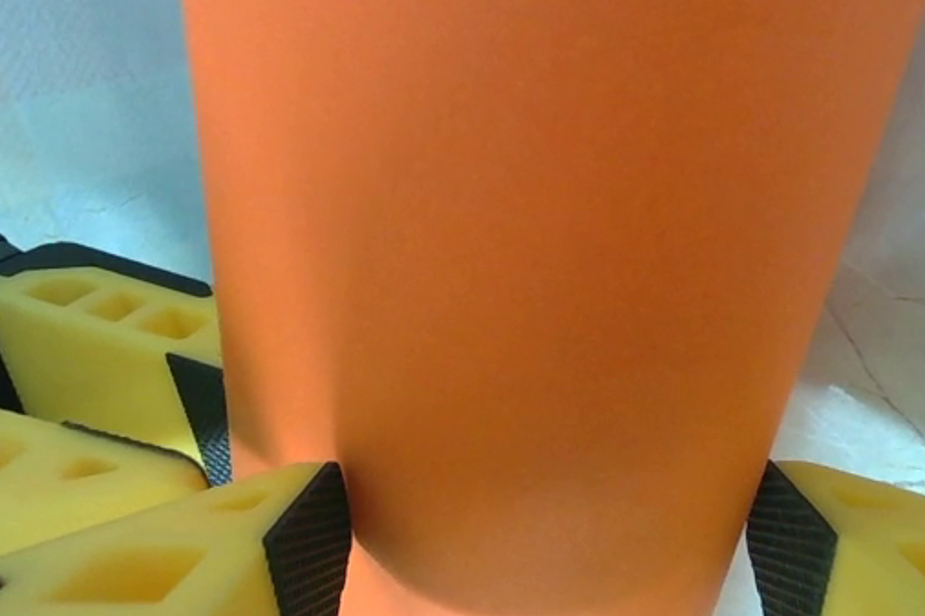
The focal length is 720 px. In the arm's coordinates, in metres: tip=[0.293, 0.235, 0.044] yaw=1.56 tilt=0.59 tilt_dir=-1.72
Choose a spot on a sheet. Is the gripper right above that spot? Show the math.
Sheet: pixel (563, 154)
Where the gripper would land: (547, 498)
Error right in the picture ≈ 0.009 m
Error up in the picture ≈ 0.049 m
Picture right, in the arm's axes = (cos(yaw), sin(yaw)) = (cos(1.56), sin(1.56)) = (0.011, 1.000)
Picture up, in the arm's axes = (-sin(yaw), cos(yaw)) = (-1.000, 0.011)
Move = error right × picture right + error up × picture up = 0.009 × (0.011, 1.000) + 0.049 × (-1.000, 0.011) = (-0.049, 0.010) m
Target = tip + move = (0.293, 0.235) + (-0.049, 0.010) = (0.244, 0.245) m
Length of the move = √((-0.049)² + 0.010²) = 0.050 m
Lined up (within 0.02 m)? 0.050 ≥ 0.02, so no
